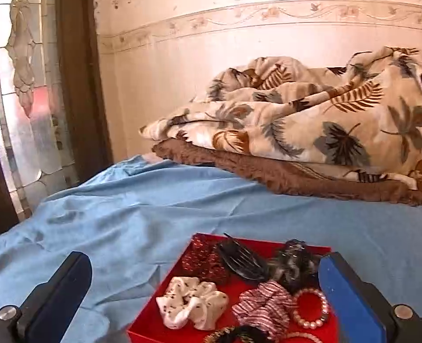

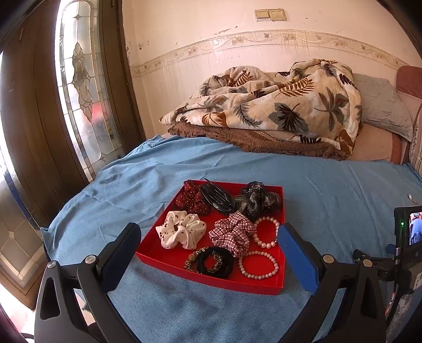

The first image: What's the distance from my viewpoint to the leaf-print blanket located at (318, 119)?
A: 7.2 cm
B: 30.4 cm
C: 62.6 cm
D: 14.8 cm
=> C: 62.6 cm
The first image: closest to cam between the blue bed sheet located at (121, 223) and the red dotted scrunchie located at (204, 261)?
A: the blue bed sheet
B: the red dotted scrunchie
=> B: the red dotted scrunchie
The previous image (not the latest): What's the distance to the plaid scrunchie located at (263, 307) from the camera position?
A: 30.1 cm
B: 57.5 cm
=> A: 30.1 cm
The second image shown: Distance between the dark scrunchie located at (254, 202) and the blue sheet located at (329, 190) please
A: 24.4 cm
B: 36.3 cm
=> A: 24.4 cm
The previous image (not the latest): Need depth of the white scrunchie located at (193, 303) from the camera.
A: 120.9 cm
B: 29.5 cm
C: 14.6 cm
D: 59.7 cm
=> B: 29.5 cm
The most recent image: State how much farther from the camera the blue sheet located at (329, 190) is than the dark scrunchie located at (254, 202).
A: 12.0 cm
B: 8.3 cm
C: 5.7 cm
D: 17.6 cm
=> C: 5.7 cm
